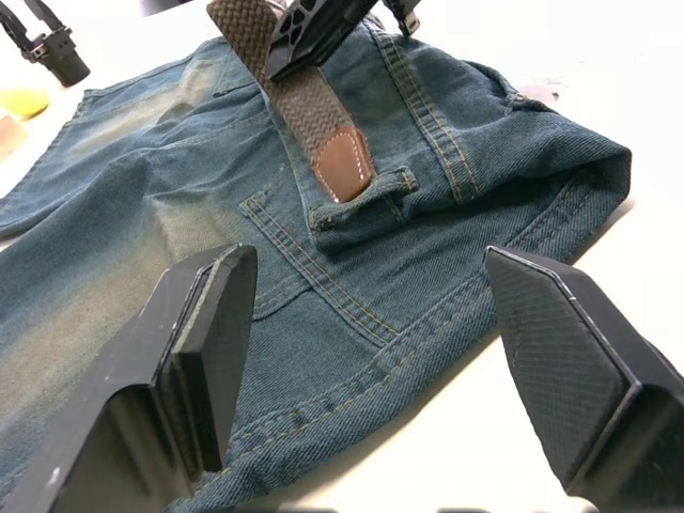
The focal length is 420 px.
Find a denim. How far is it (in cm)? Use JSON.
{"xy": [174, 162], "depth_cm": 31.0}
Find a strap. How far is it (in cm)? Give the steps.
Pixel: (305, 100)
Edges: (274, 105), (320, 74)
Size in the image = sqrt((320 - 274)**2 + (105 - 74)**2) = 55 px
Real size ~ 3.3 cm
Depth = focal length * real size / size in the image = 420 * 3.3 / 55 = 25.2 cm
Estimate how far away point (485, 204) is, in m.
0.191
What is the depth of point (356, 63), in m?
0.269
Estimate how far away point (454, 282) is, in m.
0.167
